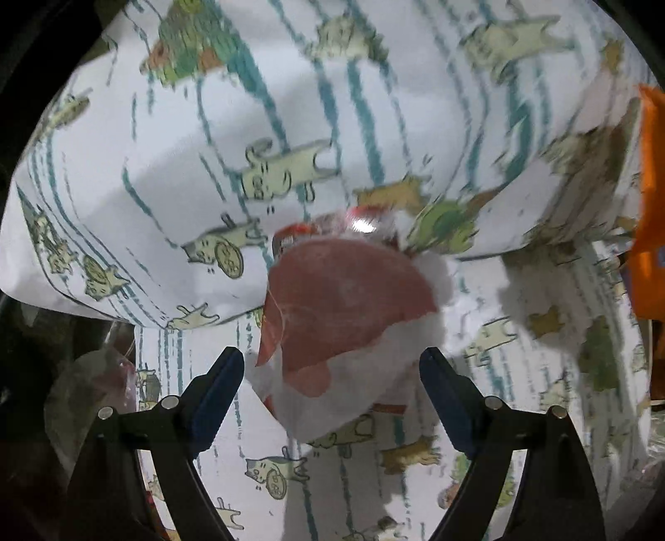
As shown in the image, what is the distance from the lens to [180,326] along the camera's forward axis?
0.177 meters

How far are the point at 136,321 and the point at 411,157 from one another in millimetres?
223

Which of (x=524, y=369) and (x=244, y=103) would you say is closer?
(x=244, y=103)

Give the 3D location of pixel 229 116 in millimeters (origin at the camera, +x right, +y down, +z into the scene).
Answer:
(-46, -74, 92)

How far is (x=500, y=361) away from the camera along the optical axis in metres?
0.159

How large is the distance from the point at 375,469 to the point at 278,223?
17.6 centimetres

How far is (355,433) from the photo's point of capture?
0.159 m

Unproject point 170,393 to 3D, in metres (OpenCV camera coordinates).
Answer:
(-0.154, 0.107, 0.189)

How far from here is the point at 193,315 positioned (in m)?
0.172

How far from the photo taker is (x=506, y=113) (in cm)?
6.6

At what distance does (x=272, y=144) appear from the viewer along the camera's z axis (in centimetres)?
10.7

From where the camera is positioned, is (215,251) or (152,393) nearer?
(215,251)

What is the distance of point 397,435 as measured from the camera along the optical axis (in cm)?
15.2

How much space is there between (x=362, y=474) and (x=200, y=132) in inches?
8.92

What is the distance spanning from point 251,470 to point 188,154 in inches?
8.50

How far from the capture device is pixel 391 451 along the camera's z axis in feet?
0.485

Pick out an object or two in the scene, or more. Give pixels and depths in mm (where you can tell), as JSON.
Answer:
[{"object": "cat-print sheet", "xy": [520, 354], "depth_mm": 157}, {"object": "clear plastic bag", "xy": [92, 387]}, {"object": "shiny red wrapper", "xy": [358, 221], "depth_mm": 124}]

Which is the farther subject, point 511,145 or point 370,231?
point 370,231
